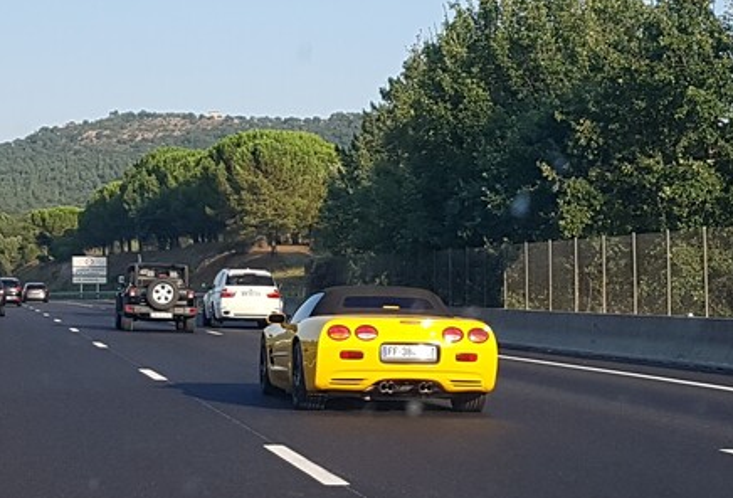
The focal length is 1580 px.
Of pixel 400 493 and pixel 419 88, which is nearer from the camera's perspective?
pixel 400 493

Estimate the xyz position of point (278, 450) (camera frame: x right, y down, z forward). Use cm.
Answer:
(-71, 161, 1272)

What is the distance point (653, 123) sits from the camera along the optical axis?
40.8 meters

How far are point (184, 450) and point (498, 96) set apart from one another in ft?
125

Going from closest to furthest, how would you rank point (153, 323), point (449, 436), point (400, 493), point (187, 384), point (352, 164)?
point (400, 493), point (449, 436), point (187, 384), point (153, 323), point (352, 164)

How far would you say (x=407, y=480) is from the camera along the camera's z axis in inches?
431

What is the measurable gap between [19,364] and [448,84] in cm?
2671

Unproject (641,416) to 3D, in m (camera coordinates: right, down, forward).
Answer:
(2.80, 1.70, 16.25)

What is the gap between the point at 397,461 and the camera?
39.6 feet

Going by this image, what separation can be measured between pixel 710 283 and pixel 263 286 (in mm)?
18472

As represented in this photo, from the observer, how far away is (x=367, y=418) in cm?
1585

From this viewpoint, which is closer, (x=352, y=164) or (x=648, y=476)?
(x=648, y=476)

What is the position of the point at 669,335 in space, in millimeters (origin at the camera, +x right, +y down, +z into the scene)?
(5165, 1472, 27140)

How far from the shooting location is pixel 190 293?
4016cm

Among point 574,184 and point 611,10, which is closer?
point 574,184

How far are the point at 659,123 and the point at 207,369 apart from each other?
66.2 ft

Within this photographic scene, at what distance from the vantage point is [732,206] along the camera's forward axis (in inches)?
1512

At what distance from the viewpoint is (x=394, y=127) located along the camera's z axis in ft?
189

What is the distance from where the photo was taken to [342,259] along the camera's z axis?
62.2 m

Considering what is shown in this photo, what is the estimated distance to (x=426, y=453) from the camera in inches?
498

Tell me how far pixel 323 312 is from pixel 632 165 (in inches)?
991

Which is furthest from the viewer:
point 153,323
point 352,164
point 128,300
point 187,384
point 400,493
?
point 352,164

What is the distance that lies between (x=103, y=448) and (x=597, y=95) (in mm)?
31910
